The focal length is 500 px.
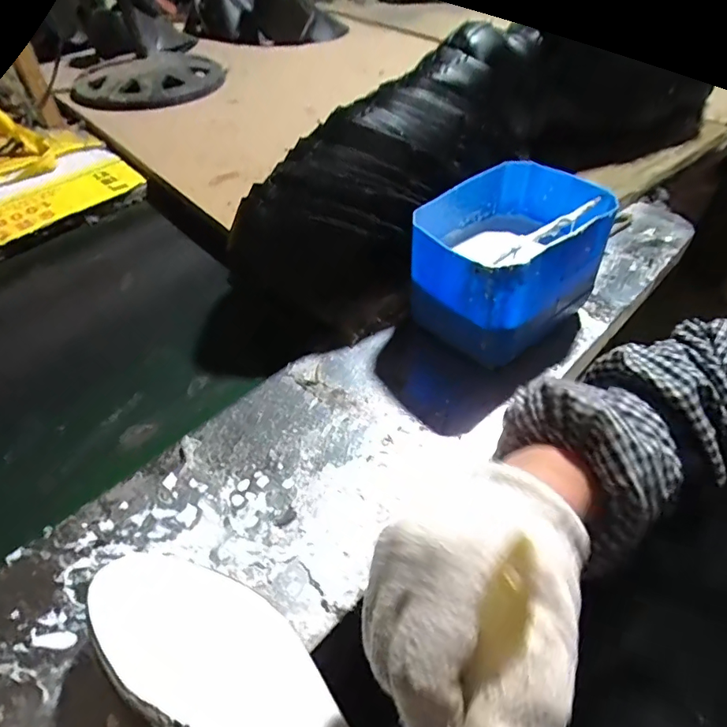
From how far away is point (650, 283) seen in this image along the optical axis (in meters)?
0.608

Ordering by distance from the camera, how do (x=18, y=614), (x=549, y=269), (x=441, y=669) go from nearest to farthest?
(x=441, y=669) → (x=18, y=614) → (x=549, y=269)

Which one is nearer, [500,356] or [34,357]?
[500,356]

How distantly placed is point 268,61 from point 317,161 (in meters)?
0.688

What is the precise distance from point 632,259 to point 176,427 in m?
0.591

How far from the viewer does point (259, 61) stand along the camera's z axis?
1049 millimetres

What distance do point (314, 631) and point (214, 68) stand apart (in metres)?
1.087

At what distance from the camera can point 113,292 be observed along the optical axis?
2.065ft

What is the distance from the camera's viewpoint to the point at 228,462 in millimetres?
440

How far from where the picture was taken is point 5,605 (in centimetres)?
36.1

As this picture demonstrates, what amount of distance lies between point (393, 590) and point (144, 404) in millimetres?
413

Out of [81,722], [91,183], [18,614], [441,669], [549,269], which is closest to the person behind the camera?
[441,669]

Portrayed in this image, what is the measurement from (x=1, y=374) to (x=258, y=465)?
307 mm

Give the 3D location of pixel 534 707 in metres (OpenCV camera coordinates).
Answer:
(0.056, 0.112, 0.162)

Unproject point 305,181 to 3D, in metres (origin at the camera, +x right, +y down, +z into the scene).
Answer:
(-0.058, -0.182, 0.497)

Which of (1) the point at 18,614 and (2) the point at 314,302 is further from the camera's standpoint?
(2) the point at 314,302

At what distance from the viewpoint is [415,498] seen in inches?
15.93

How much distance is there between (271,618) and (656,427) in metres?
0.246

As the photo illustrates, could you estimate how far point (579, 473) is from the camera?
24.0 cm

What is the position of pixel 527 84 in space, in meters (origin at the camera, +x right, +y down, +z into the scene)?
(0.176, -0.299, 0.531)

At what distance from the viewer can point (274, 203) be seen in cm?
49.9

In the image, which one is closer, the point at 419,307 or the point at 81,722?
the point at 81,722

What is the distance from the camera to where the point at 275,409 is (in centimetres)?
48.2
